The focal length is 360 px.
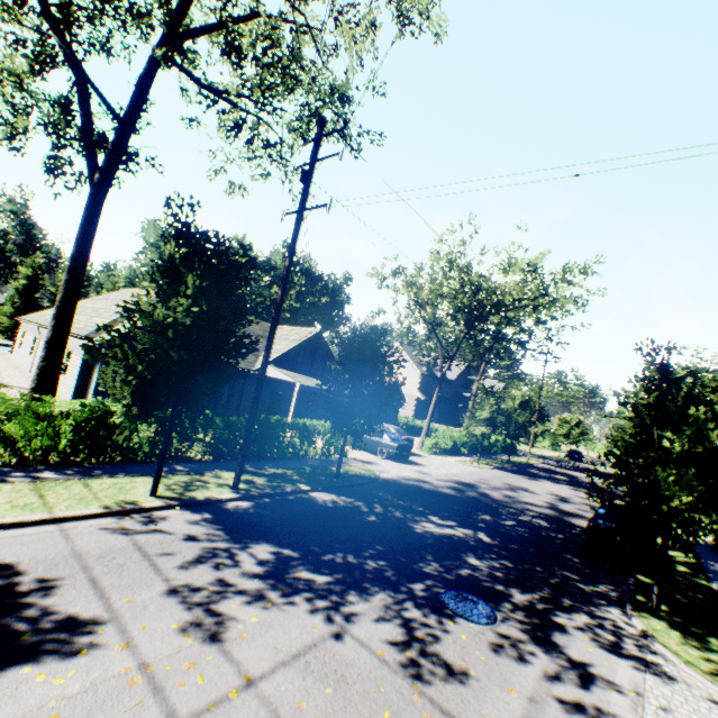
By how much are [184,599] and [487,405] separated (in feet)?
83.5

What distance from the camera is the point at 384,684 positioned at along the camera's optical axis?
16.1 feet

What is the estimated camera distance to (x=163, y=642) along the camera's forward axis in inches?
190

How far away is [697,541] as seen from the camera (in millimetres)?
8570

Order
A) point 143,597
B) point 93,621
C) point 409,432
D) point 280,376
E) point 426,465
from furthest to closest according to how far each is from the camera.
point 409,432 > point 280,376 > point 426,465 > point 143,597 > point 93,621

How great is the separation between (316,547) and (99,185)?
13.2 meters

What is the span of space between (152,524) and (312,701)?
17.5 feet

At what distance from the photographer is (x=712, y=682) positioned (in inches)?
252

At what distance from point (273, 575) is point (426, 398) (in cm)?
4828

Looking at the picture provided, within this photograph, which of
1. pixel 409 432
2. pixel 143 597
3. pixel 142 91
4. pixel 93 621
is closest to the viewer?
pixel 93 621

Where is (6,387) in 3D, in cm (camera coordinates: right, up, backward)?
(-1802, -147, -1841)

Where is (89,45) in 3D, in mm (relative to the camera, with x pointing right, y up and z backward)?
(-10462, 12149, -14023)

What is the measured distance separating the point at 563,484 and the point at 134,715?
2979 centimetres

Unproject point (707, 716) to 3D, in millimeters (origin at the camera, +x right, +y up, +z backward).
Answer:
(5460, -5607, -5603)

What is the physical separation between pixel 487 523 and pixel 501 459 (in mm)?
23164

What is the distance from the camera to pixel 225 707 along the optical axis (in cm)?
410

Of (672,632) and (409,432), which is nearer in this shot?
(672,632)

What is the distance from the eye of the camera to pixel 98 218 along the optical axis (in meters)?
12.2

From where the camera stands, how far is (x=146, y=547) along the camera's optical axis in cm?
695

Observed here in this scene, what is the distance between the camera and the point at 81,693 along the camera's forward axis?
3903mm

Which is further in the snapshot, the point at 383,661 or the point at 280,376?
the point at 280,376

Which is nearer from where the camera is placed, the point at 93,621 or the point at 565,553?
the point at 93,621

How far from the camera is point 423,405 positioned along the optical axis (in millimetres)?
55830
